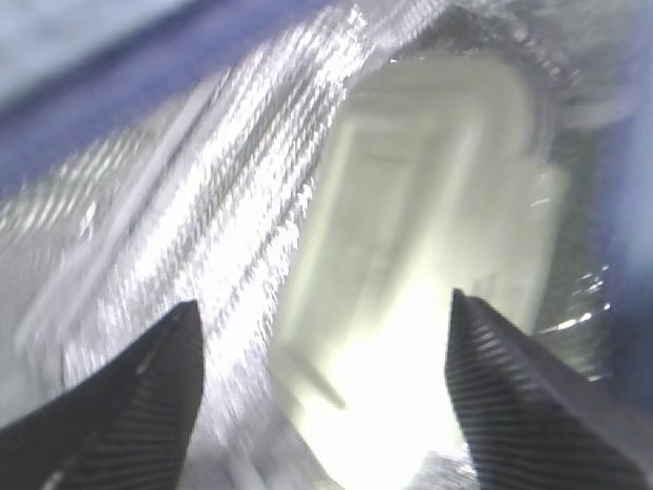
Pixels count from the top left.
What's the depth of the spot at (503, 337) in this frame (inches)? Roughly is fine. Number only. 4
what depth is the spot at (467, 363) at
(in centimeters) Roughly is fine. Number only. 9
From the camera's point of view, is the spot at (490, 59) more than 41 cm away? no
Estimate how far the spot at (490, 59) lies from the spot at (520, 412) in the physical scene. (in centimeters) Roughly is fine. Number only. 21
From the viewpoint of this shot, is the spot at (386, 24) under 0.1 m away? no
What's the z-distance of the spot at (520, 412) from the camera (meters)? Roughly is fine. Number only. 0.07
